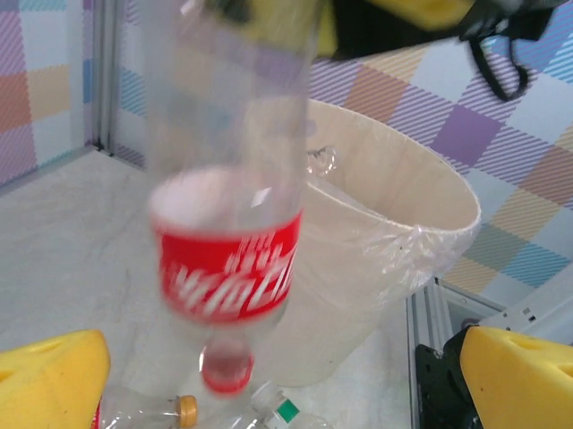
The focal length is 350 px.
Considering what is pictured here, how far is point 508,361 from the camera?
0.248ft

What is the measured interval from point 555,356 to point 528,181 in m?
0.68

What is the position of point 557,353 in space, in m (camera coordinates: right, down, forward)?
(0.058, 0.029, 0.074)

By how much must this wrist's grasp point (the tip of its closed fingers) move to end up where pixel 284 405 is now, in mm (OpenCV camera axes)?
(2, 179, 301)

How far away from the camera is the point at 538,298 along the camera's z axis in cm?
39.2

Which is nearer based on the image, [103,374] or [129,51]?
[103,374]

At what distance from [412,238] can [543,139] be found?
1.572ft

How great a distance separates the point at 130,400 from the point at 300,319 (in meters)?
0.18

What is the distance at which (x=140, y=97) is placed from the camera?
734 mm

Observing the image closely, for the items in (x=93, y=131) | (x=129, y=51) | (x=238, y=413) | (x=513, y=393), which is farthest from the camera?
(x=93, y=131)

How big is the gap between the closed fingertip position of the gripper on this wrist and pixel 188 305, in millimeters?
65

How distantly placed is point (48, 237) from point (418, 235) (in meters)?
0.52

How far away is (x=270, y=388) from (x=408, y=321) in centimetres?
32.3

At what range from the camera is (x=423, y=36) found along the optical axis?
0.479 feet

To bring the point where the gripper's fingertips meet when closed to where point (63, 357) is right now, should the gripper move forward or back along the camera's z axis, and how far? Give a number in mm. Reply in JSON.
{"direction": "back", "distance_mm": 17}

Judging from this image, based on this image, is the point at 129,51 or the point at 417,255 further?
the point at 129,51

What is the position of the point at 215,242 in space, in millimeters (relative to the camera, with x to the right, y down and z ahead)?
(-24, 10, 127)

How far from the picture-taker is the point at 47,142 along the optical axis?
65.5cm

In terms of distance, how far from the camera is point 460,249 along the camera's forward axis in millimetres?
321

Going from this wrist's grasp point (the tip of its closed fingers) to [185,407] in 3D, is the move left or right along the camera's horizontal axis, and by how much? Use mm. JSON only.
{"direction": "left", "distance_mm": 98}

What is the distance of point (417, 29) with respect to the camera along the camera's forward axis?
146 mm

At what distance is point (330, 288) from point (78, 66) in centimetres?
64.0

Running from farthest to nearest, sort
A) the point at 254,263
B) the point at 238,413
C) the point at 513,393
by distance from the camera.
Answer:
the point at 238,413 → the point at 254,263 → the point at 513,393

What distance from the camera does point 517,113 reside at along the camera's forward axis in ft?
1.89

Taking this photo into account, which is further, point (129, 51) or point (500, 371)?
point (129, 51)

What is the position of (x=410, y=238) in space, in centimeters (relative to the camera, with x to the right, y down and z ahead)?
(10.2, 1.8, 27.7)

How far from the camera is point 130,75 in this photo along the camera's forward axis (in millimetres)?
713
